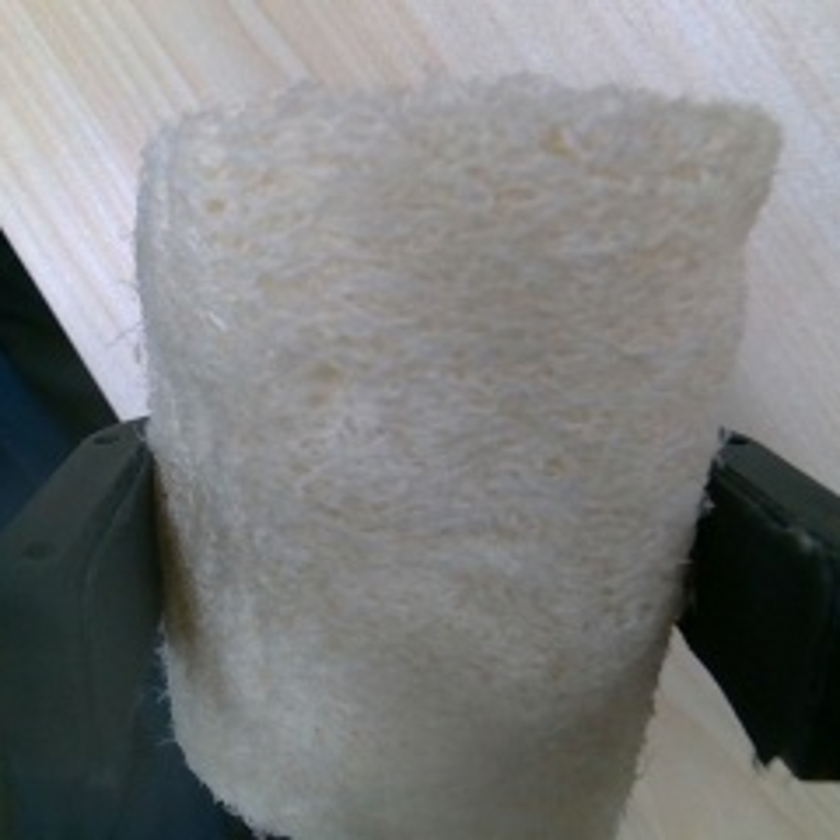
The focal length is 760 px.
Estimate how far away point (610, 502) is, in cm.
6.9
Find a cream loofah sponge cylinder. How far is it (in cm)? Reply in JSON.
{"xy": [439, 257], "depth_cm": 6.0}
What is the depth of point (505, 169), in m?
0.057
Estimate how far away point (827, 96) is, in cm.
12.1
